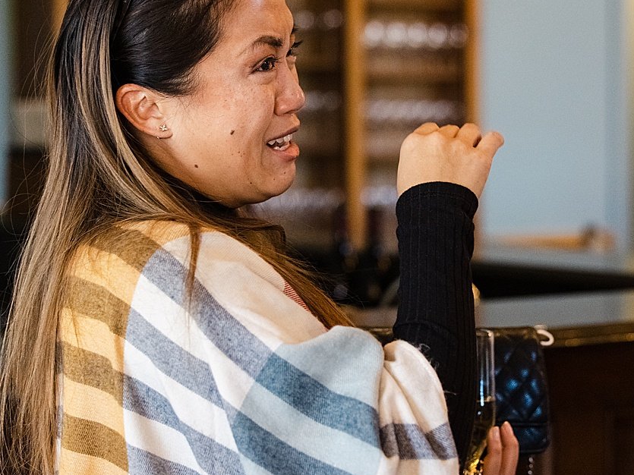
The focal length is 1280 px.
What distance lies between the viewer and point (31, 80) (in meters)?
5.44

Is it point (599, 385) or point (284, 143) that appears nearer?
point (284, 143)

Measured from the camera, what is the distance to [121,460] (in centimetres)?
118

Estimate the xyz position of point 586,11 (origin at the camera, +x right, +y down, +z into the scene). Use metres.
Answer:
(1.44, -1.21, 6.78)

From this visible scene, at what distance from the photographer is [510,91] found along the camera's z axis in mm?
6687

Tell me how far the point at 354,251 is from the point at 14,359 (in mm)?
2797

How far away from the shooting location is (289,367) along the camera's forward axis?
107 cm

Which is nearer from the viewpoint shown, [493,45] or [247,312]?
[247,312]

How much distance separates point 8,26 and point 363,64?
1.60 metres

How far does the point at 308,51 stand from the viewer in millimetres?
5993

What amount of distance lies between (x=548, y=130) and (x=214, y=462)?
5.88 m

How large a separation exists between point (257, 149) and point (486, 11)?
18.1ft

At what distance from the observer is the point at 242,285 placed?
1.12 metres

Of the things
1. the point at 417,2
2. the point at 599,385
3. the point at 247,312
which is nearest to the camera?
the point at 247,312

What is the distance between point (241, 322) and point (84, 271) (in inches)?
7.4

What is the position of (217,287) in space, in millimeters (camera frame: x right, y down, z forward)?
(-85, 43, 1110)

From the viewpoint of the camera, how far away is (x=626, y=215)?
22.9 feet

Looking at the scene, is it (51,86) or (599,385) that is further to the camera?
(599,385)

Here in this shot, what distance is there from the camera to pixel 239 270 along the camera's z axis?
1.13 m

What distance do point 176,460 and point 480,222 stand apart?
528 centimetres

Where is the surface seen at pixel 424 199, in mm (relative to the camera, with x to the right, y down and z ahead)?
(100, -35, 1183)

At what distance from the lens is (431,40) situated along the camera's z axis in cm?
615

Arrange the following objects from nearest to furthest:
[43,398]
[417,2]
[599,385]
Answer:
[43,398], [599,385], [417,2]
